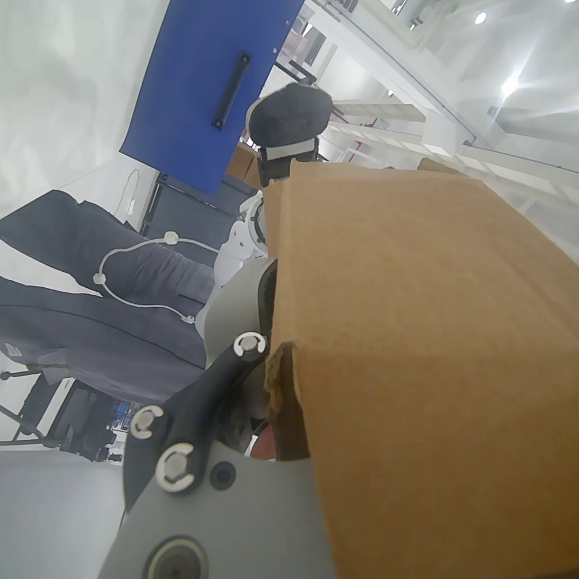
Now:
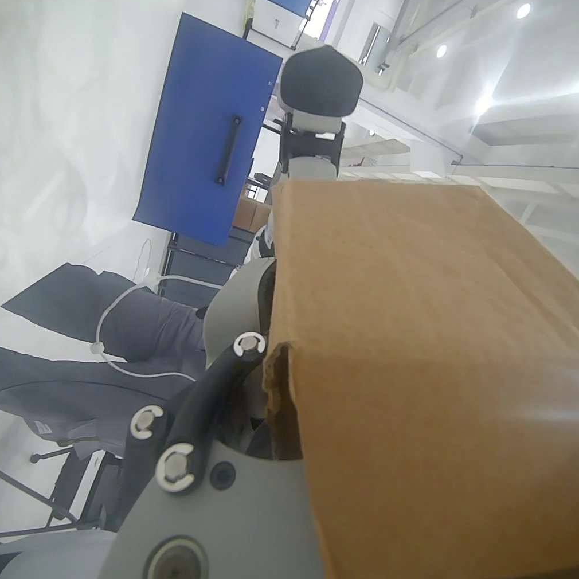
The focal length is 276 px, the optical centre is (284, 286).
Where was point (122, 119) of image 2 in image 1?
[116, 41]
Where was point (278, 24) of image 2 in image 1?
out of view
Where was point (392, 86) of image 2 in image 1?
[422, 46]
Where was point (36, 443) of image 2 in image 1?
[6, 363]
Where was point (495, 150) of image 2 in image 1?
[509, 138]
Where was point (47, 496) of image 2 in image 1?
[15, 412]
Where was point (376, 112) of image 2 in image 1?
[399, 71]
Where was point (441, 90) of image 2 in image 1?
[471, 61]
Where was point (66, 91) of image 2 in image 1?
[56, 9]
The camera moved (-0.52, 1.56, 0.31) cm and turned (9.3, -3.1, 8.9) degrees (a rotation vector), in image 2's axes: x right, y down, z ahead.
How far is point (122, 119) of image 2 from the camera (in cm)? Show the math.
Match in image 1: (116, 41)
Lens distortion: too large to triangulate
Depth: about 33.6 cm
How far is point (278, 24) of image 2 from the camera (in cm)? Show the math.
Match in image 1: out of view, so can't triangulate
Depth: about 441.4 cm
